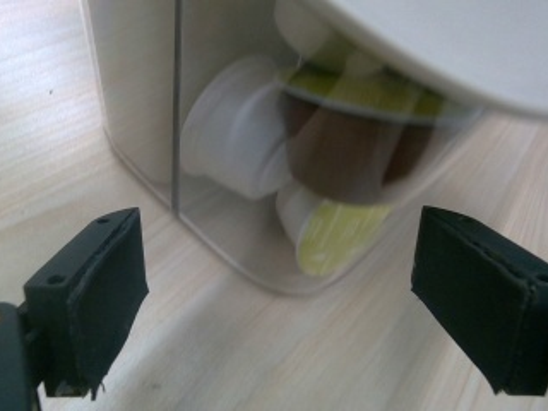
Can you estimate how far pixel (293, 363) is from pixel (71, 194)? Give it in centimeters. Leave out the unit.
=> 12.1
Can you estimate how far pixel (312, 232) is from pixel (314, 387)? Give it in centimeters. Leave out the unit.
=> 5.9
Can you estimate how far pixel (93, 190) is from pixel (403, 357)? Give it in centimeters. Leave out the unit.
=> 15.4
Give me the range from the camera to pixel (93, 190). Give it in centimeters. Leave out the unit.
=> 16.5
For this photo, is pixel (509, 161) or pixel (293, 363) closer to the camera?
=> pixel (293, 363)
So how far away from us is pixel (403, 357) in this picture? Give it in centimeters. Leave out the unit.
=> 15.7
